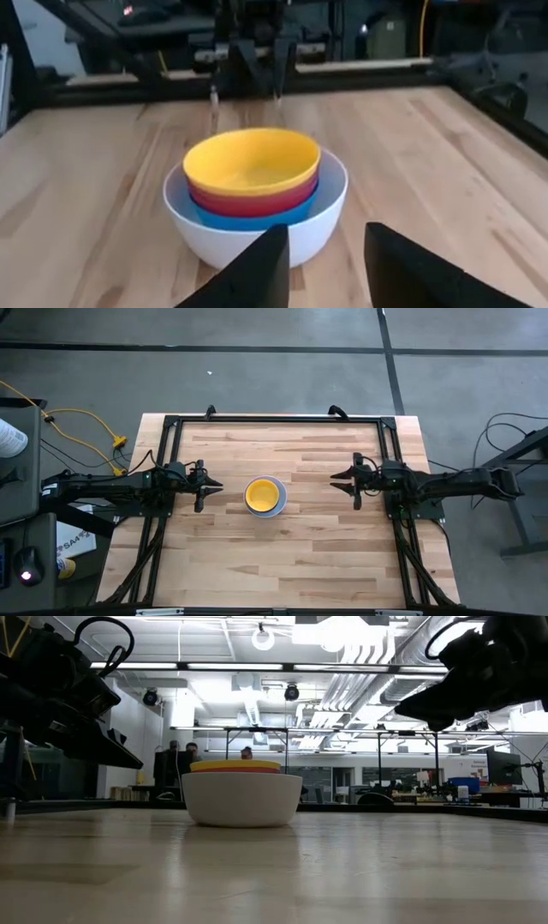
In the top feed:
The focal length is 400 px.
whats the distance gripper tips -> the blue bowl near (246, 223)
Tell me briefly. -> The Euclidean distance from the gripper fingertips to the blue bowl near (246, 223) is 8.2 inches.
